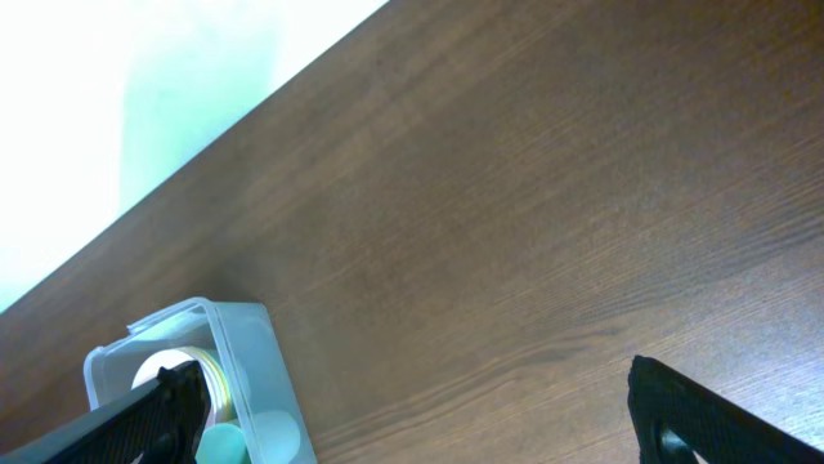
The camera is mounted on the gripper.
Prompt: how far is the container @ column 227, row 328 away from the gripper tips
Report lengths in inches. Reply in plain English.
Response: Straight-line range from the fingertips to the container @ column 227, row 328: 14 inches.

